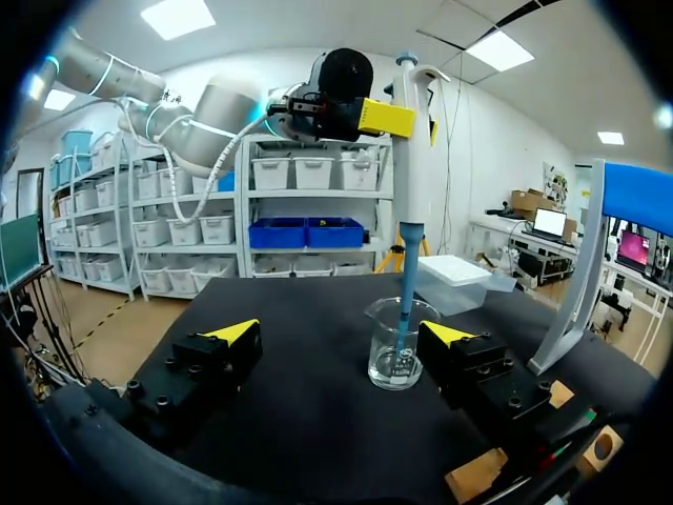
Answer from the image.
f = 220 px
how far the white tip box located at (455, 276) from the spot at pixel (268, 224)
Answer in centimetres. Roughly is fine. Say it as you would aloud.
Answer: one hundred eighty centimetres
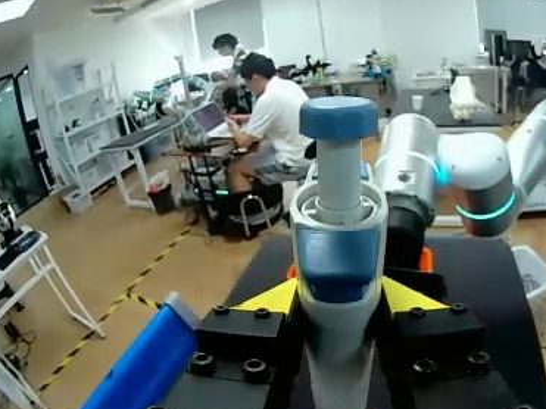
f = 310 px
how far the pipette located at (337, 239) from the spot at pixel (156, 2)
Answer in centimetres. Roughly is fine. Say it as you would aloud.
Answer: five hundred eleven centimetres
